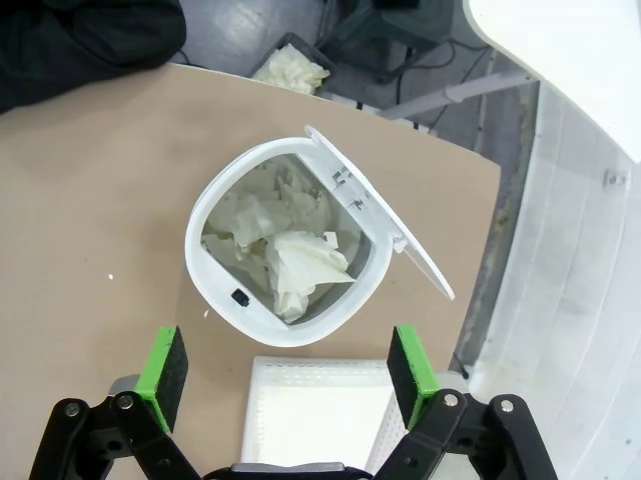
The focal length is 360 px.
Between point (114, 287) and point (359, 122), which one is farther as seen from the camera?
point (359, 122)

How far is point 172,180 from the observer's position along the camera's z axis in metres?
0.326

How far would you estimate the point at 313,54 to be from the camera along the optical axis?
3.679ft

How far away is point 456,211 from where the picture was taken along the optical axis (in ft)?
1.423

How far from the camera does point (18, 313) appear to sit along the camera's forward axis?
0.294m

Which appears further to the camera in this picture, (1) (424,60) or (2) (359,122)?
(1) (424,60)

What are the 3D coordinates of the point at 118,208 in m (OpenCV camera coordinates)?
(-0.196, -0.038, 0.314)

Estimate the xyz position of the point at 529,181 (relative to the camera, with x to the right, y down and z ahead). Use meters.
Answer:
(0.991, -0.317, 1.516)

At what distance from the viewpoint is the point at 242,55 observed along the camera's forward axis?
3.576 ft

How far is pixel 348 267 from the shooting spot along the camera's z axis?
27.3 cm

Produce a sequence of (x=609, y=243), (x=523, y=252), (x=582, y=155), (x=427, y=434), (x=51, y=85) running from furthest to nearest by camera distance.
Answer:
(x=523, y=252) > (x=582, y=155) > (x=609, y=243) > (x=51, y=85) > (x=427, y=434)

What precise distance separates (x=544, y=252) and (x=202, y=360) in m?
1.476

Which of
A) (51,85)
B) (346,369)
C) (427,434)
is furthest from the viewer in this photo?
(346,369)

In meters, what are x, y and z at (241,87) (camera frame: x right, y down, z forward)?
(-0.077, -0.158, 0.328)

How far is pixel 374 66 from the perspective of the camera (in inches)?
49.03

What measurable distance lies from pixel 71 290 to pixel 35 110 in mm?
190

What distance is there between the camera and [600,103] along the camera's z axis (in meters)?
0.522

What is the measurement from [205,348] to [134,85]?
0.281m

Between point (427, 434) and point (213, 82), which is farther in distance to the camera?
point (213, 82)

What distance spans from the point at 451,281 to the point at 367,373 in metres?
0.160

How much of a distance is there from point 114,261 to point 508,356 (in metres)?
1.587

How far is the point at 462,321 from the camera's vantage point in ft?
1.552

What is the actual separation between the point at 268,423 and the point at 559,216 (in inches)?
57.01
